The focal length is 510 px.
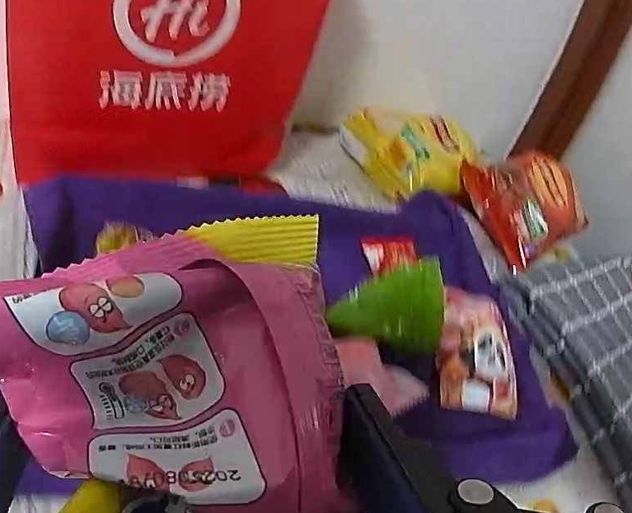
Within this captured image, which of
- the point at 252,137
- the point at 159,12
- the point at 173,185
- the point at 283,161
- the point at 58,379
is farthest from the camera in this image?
the point at 283,161

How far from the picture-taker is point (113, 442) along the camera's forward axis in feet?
0.273

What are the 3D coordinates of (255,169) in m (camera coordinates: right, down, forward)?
(-0.052, -0.076, 0.435)

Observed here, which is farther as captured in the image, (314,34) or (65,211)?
(314,34)

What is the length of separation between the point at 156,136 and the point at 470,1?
15.94 inches

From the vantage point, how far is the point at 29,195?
0.966 ft

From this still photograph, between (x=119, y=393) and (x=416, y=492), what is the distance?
56mm

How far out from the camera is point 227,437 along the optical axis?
88mm

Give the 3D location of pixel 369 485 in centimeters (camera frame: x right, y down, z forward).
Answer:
(1.3, 4.5, 9.4)

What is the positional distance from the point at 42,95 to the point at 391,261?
281mm

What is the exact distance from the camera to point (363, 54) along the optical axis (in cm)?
52.3

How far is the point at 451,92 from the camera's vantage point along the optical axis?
24.26 inches

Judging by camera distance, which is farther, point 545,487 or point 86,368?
point 545,487

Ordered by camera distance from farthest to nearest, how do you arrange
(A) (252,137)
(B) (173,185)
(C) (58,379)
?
(A) (252,137), (B) (173,185), (C) (58,379)

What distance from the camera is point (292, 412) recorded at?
0.092 m

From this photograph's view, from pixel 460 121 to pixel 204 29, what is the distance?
0.446m

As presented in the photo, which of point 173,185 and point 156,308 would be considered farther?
point 173,185

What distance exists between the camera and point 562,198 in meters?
0.534

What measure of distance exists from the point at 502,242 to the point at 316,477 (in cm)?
43.3

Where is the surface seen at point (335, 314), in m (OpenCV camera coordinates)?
(0.013, 0.036, 0.323)

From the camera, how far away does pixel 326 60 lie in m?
0.510

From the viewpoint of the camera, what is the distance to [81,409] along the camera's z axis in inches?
3.27

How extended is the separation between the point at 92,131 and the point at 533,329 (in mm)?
393
